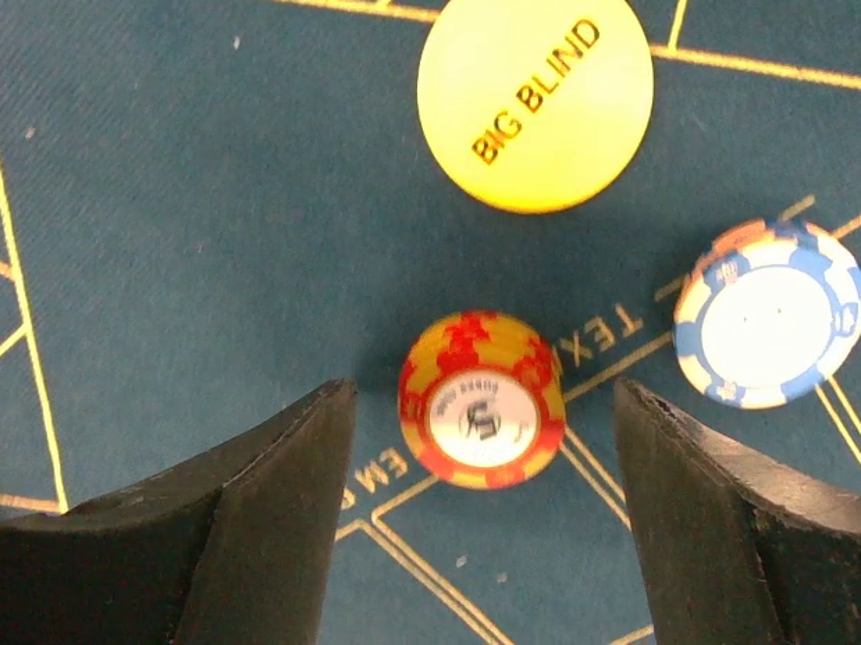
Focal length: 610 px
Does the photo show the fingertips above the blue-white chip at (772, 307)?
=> no
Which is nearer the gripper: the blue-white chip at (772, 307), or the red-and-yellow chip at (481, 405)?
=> the red-and-yellow chip
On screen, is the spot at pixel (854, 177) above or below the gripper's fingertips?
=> above
